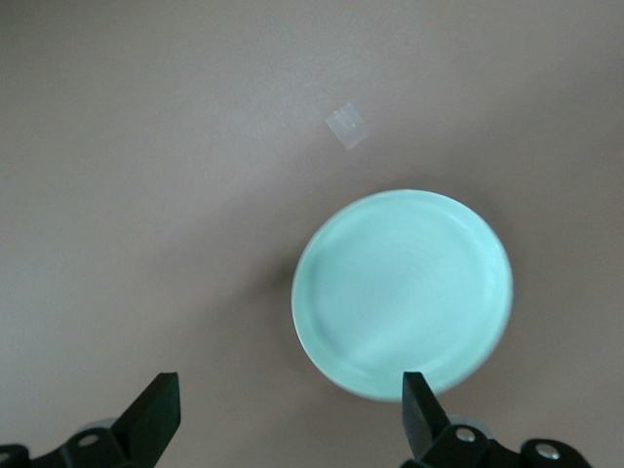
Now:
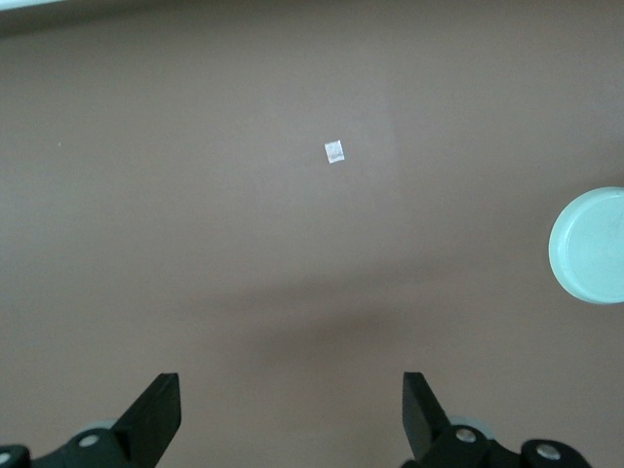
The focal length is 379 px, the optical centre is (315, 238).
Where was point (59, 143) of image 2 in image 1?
out of view
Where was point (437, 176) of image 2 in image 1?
[541, 95]
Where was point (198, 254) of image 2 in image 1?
[201, 387]
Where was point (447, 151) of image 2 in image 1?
[544, 42]
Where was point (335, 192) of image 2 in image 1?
[379, 197]
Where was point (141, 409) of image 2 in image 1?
on the gripper
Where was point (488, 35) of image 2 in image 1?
out of view
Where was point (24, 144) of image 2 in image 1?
out of view
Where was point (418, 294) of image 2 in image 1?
[572, 299]
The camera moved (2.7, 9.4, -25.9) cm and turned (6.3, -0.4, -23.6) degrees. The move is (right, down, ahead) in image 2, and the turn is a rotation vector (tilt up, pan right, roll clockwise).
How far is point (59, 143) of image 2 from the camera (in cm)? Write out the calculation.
Match in image 1: out of view, so can't triangulate
Depth ≈ 57.6 cm
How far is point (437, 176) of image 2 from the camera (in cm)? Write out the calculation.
Match in image 1: (541, 95)
Lens distortion: small
Corrected for the turn = (541, 95) rotated by (-6.3, 0.4, 23.6) degrees = (569, 239)
Disparity in x = 569 - 437 = 132 px
Pixels from centre = 569 - 315 = 254 px
Depth = (focal length · move right - pixels from centre · move ahead) / disparity = (379 · 2.7 - 254 · (-25.9)) / 132 = (1023.3 - (-6578.6)) / 132 = 7601.9 / 132 = 57.6 cm
